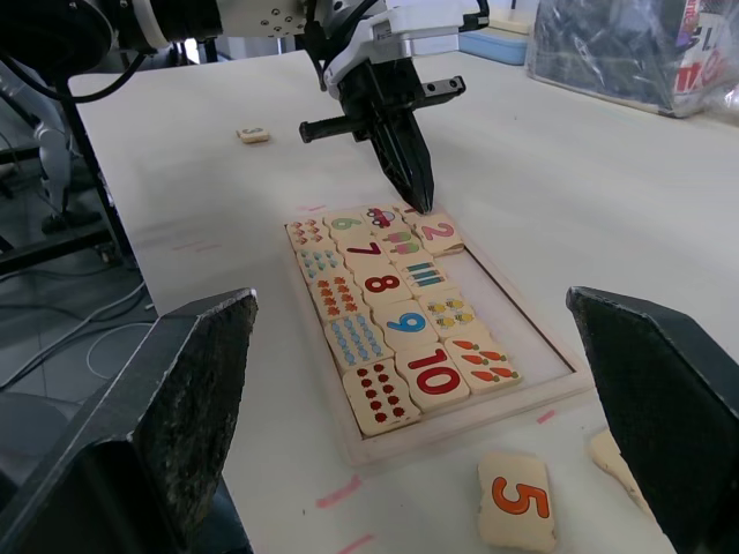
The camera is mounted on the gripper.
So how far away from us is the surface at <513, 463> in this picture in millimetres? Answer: approximately 185 millimeters
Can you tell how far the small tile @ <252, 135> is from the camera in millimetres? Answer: approximately 460 millimeters
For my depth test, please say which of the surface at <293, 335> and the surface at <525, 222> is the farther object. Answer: the surface at <525, 222>
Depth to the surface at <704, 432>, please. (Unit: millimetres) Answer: approximately 61 millimeters
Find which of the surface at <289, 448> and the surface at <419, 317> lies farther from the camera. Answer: the surface at <419, 317>
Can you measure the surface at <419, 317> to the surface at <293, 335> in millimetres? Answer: approximately 70 millimeters
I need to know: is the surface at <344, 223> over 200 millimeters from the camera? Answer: yes
